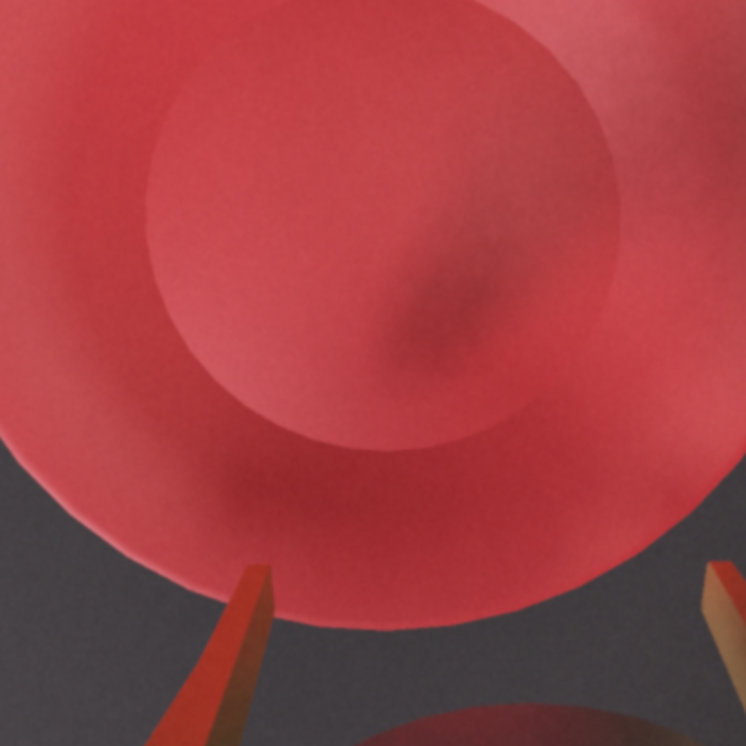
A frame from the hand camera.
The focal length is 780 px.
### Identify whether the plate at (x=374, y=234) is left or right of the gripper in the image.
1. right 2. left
2.

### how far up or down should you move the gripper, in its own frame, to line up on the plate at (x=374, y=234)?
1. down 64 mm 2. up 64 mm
2.

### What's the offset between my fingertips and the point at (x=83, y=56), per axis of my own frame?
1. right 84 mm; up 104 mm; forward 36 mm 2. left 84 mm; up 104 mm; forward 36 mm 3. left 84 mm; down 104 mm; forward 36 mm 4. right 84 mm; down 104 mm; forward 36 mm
2.

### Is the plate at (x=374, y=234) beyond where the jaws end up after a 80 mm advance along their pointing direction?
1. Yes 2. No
2.

